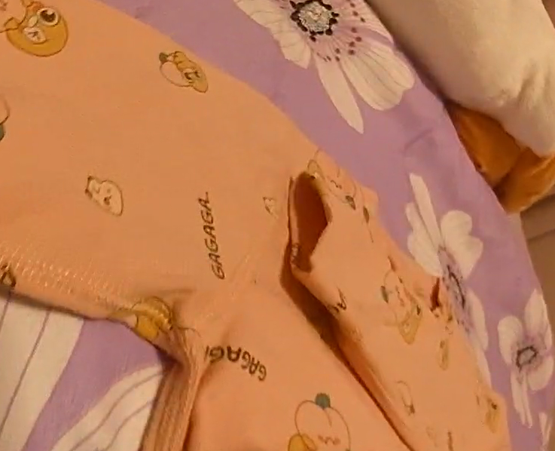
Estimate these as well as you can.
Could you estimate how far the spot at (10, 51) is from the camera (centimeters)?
approximately 12.0 cm
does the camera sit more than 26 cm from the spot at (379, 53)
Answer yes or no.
yes
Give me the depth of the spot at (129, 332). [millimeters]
approximately 112 mm
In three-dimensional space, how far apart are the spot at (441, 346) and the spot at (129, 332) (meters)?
approximately 0.269 m
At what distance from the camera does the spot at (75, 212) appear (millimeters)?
approximately 113 mm
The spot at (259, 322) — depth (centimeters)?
approximately 15.5 cm
